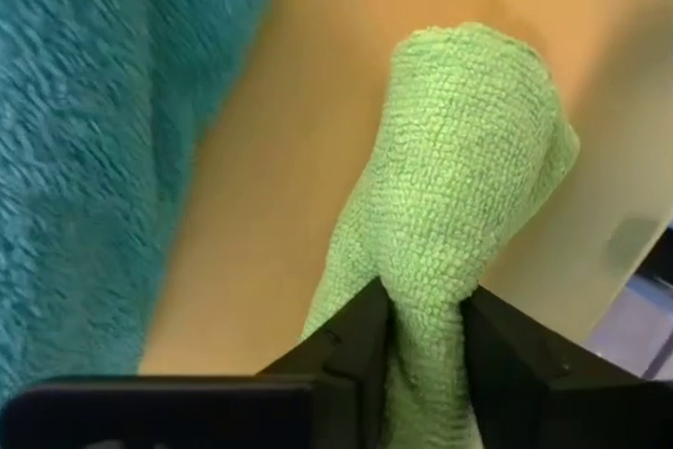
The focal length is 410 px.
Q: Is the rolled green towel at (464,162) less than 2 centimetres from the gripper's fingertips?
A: no
